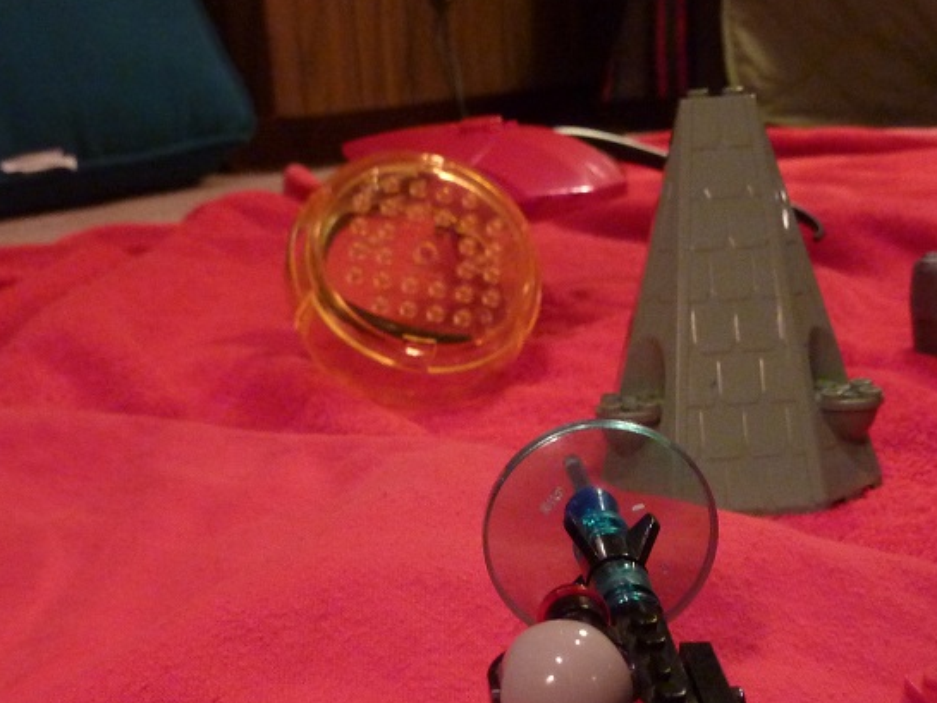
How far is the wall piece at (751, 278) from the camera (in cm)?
27.8
